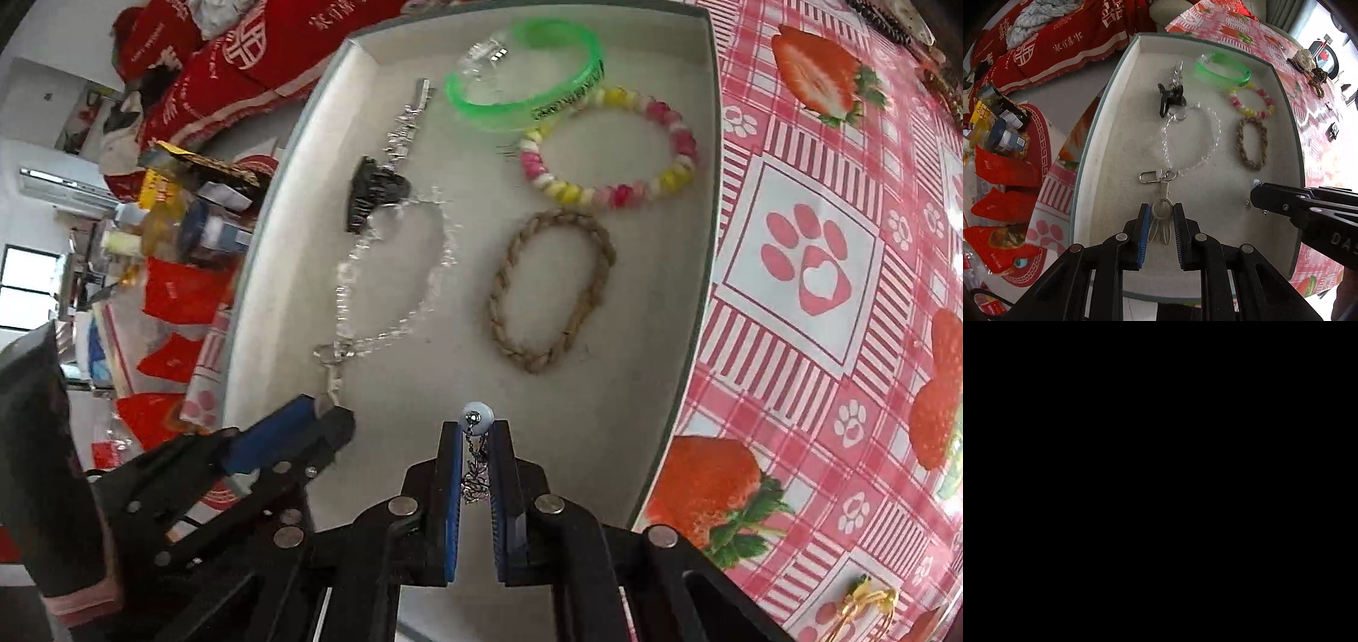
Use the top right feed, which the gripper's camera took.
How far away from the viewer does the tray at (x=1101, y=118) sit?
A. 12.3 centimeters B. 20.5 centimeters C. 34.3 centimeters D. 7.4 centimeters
A.
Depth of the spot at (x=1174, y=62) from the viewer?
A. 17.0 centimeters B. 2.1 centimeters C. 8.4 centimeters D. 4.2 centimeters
A.
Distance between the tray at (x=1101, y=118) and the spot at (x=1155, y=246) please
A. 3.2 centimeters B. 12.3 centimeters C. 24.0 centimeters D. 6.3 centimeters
B.
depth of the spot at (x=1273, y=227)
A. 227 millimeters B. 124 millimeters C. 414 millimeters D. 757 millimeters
B.
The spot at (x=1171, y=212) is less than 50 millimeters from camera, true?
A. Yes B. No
B.
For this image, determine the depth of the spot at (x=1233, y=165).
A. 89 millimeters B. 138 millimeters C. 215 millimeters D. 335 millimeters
B.
